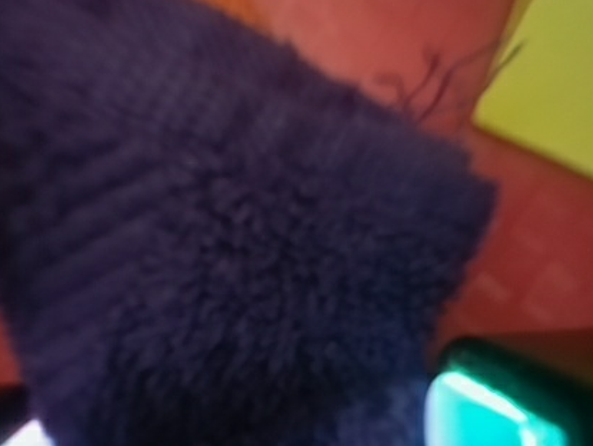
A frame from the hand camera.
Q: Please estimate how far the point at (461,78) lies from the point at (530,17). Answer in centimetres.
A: 1.5 centimetres.
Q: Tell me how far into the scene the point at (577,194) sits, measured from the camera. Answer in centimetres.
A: 8.0 centimetres.
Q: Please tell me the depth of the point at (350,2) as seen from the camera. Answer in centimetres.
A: 8.0 centimetres.
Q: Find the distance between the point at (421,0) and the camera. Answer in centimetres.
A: 8.1 centimetres.
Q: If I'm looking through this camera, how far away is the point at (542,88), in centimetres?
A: 8.0 centimetres.
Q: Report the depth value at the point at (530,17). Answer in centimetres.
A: 7.9 centimetres.
